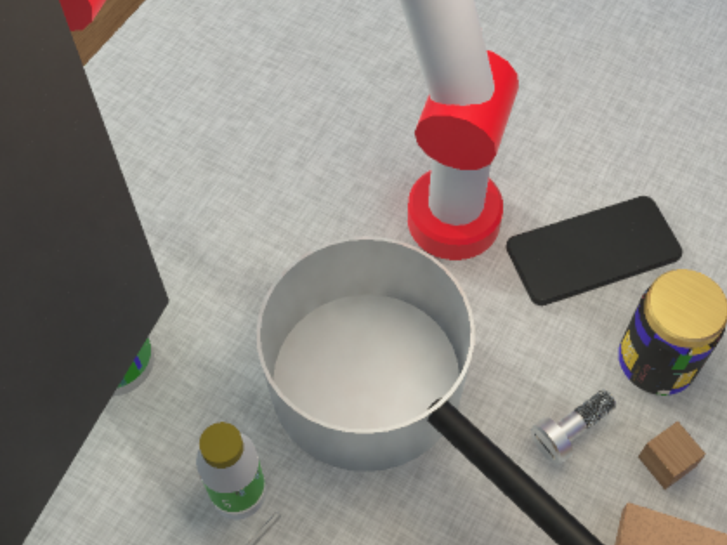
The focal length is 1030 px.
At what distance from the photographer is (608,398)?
84.7 centimetres

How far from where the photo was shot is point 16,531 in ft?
2.281

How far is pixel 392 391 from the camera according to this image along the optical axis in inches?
34.58

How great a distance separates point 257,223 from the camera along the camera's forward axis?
967 millimetres

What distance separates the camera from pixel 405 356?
894 millimetres

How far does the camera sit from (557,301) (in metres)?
0.921

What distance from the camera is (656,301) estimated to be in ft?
2.626

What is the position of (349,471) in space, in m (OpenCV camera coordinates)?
(-0.011, 0.162, 0.849)

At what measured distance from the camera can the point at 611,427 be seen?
0.864 metres

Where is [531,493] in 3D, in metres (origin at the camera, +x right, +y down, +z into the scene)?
(0.118, 0.155, 0.722)

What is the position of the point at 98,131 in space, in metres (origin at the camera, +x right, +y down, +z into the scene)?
(-0.153, -0.082, 0.602)

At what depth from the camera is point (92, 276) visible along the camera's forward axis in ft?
2.177
